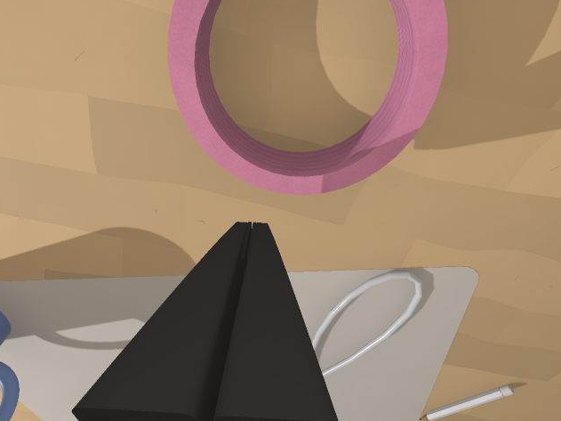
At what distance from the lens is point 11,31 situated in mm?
124

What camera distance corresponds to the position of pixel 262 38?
123 millimetres

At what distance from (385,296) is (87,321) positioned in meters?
0.216

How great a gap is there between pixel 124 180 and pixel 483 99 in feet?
0.565

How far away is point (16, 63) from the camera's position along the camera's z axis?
13.1 centimetres

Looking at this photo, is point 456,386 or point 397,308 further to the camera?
point 456,386

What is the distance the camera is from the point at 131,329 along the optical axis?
238mm

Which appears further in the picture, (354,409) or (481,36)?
(354,409)

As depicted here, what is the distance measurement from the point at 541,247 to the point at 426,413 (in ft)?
0.699

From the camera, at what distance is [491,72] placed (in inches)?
5.06

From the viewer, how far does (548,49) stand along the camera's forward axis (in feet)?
0.404

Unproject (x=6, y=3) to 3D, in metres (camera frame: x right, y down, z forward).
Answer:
(-0.103, -0.078, 0.118)

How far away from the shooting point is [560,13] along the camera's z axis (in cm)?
11.6

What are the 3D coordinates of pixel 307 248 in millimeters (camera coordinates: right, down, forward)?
(16, 23, 187)

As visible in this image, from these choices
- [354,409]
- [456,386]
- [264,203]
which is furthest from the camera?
[354,409]

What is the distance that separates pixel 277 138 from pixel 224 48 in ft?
0.141

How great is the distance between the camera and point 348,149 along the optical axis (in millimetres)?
138
